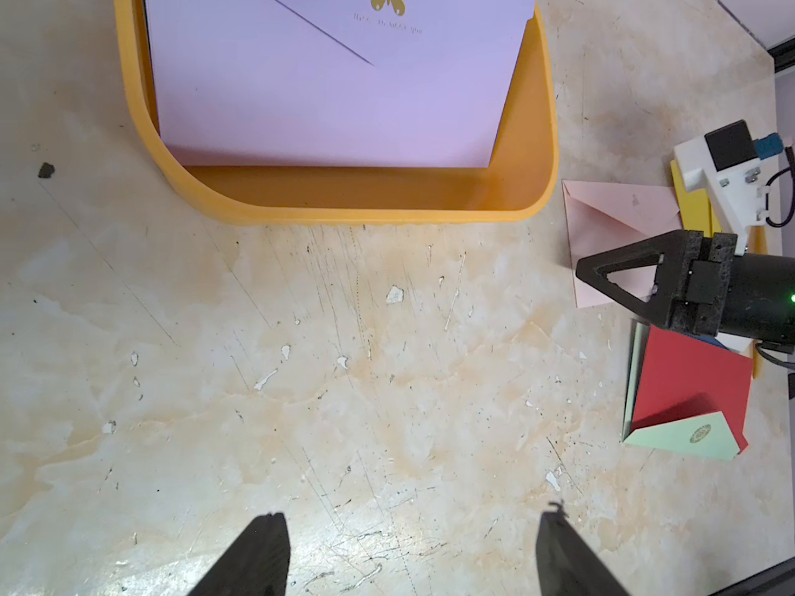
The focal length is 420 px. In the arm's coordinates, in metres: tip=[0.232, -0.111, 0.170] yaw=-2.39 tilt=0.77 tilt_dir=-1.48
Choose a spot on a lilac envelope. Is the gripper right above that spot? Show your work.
Lilac envelope: at (317, 84)
Going straight down, the gripper lands at: (254, 430)
Error right in the image ≈ 0.018 m
Error up in the image ≈ 0.172 m
Image right, in the arm's axes = (cos(yaw), sin(yaw)) = (cos(-2.39), sin(-2.39)) = (-0.731, -0.683)
Image up, in the arm's axes = (-sin(yaw), cos(yaw)) = (0.683, -0.731)
Move = error right × image right + error up × image up = 0.018 × (-0.731, -0.683) + 0.172 × (0.683, -0.731) = (0.104, -0.138) m
Goal = tip + move = (0.232, -0.111) + (0.104, -0.138) = (0.336, -0.249) m
Length of the move = √(0.104² + (-0.138)²) = 0.173 m
Lined up (within 0.02 m)? 0.173 ≥ 0.02, so no
